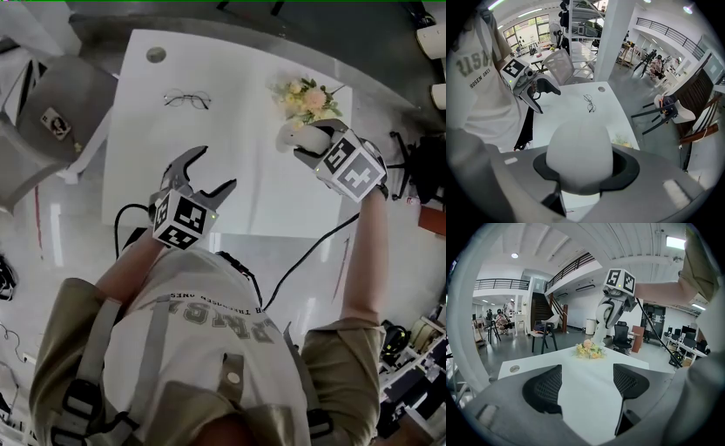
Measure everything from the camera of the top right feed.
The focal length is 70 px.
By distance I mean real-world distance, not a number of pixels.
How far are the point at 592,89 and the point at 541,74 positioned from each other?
1.204ft

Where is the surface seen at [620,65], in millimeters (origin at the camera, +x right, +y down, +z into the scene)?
(1114, -1504, 1851)

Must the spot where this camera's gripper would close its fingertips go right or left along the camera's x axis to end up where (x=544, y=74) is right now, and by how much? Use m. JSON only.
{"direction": "left", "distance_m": 0.146}

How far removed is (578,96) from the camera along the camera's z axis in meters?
0.45

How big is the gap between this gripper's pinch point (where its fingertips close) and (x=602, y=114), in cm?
31.5

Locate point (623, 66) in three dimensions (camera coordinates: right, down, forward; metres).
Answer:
(1.239, -1.466, 1.843)

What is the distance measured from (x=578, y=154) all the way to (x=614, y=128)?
14.14 inches

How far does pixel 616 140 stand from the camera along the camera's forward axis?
1.114ft

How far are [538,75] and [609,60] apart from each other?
1.08m

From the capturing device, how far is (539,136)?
12.01 inches

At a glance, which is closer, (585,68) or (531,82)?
(531,82)

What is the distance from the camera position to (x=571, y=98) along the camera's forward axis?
0.43m

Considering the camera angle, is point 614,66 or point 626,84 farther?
point 614,66

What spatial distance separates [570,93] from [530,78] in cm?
30.3

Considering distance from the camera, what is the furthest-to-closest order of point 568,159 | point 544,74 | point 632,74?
point 632,74, point 544,74, point 568,159

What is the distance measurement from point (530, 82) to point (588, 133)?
233 mm

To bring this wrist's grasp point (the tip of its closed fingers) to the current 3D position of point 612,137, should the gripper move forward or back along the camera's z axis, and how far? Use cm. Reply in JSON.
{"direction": "forward", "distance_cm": 23.9}

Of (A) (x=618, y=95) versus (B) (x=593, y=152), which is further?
(A) (x=618, y=95)

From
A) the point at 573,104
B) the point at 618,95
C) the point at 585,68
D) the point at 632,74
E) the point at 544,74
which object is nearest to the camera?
the point at 544,74

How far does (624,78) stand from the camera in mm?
1480

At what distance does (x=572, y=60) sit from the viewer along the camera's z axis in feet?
3.24

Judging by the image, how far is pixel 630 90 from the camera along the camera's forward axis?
1.29 m

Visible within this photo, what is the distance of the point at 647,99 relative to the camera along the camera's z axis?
1254 mm

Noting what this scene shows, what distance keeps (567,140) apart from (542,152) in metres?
0.04

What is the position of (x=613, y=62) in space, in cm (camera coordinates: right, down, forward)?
(42.6, -78.9, 90.6)

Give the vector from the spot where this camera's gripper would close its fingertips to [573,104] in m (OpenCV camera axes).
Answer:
(-0.083, -0.088, 0.311)

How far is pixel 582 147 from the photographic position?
0.07 meters
